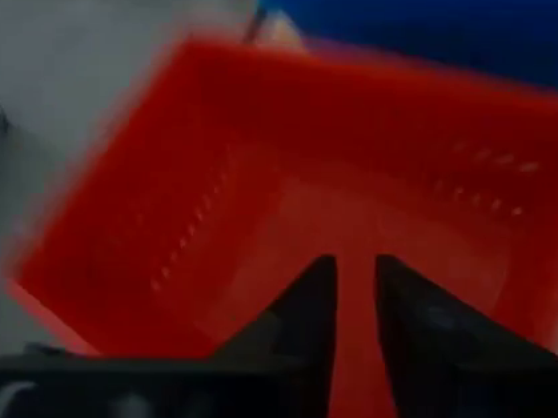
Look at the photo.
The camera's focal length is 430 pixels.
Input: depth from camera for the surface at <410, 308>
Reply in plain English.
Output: Approximately 7.5 centimeters.
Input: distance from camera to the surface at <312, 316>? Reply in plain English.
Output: Depth: 7.2 centimeters.
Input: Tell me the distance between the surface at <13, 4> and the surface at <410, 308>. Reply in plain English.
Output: Just about 331.4 centimeters.
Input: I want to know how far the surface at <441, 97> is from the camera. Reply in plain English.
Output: I'd say 12.5 centimeters.
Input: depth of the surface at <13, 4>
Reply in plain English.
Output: That's 270.4 centimeters.
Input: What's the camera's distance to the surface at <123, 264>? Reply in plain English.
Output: I'd say 17.7 centimeters.
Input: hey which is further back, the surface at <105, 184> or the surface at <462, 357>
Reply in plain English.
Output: Probably the surface at <105, 184>.
